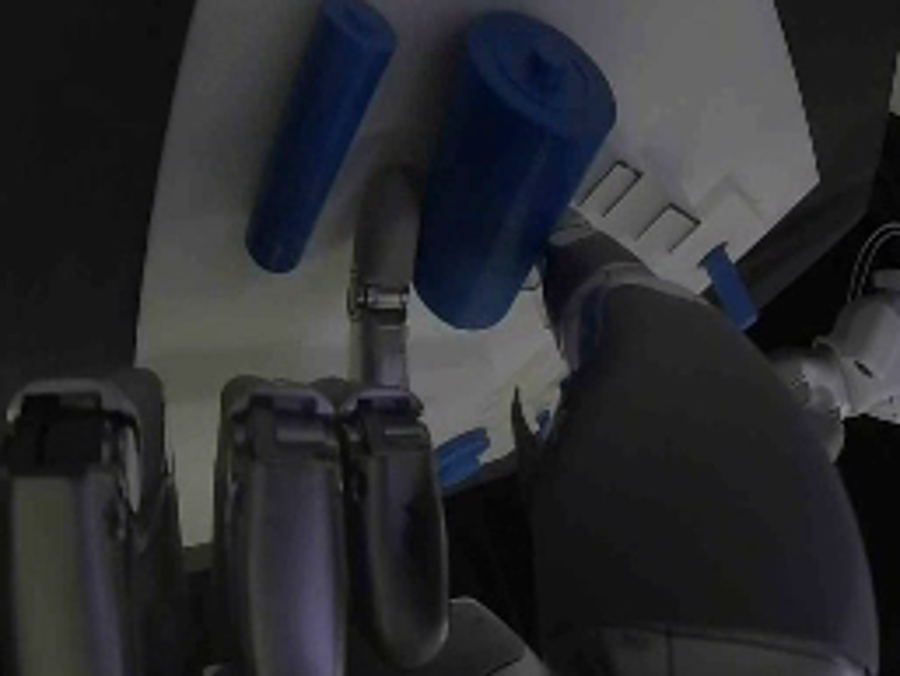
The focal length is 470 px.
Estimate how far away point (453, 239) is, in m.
0.10
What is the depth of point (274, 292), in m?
0.12
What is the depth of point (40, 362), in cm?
10.5
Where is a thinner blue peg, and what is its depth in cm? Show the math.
Location: (313, 120)
Endpoints: (266, 267), (365, 4)
Apparent size = √((365 - 266)² + (267 - 4)²) = 281 px
Physical size ≈ 4.7 cm
Depth = focal length · physical size / apparent size = 470 · 4.7 / 281 = 7.9 cm
